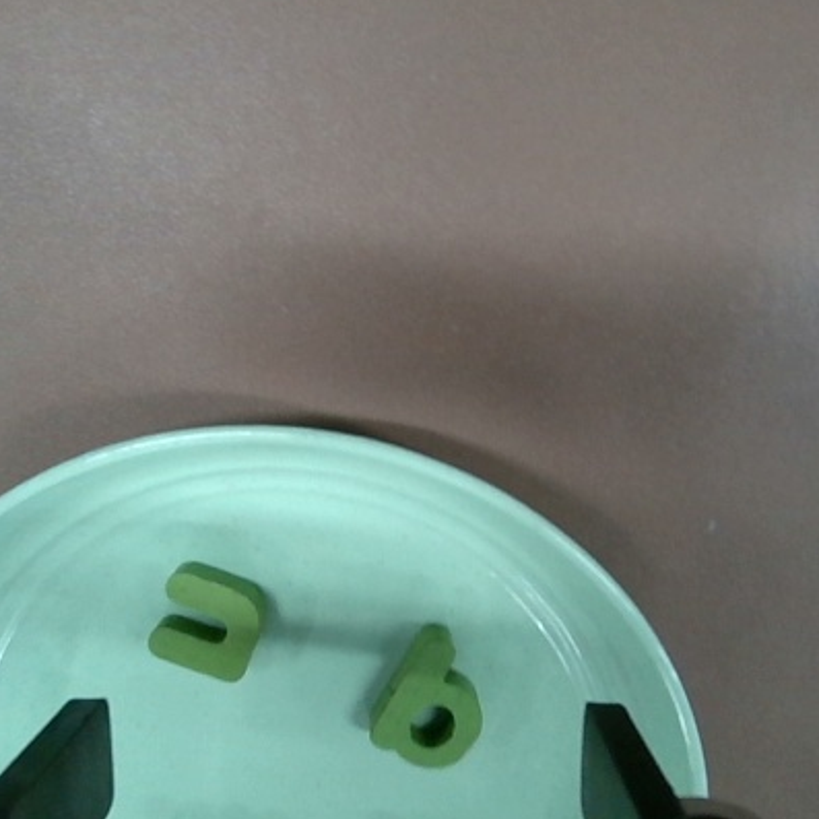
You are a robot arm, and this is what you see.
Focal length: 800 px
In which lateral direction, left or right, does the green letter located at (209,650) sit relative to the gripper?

left

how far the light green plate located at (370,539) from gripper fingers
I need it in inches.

1.8 inches

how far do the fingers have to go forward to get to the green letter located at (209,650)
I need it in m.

0.026 meters

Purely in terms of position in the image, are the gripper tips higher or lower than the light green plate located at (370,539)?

lower

